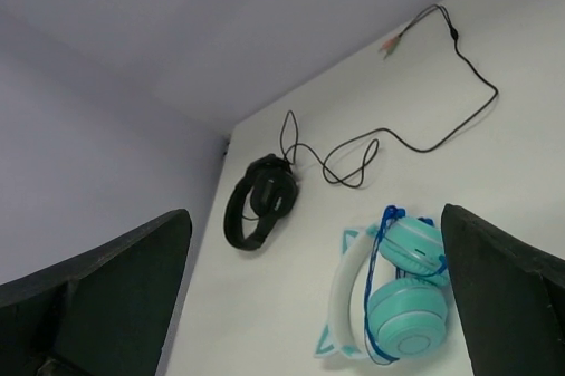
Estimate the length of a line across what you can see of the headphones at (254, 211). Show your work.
True size ≈ 18.1 cm
Edges: (233, 244), (287, 161)
Apparent size = sqrt((287 - 233)^2 + (244 - 161)^2) = 99 px
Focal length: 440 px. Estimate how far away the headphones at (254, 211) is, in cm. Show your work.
Depth = focal length * true size / apparent size = 440 * 18.1 / 99 = 80.4 cm
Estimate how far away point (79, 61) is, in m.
0.948
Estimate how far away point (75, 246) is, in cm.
81.5
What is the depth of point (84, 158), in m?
0.887
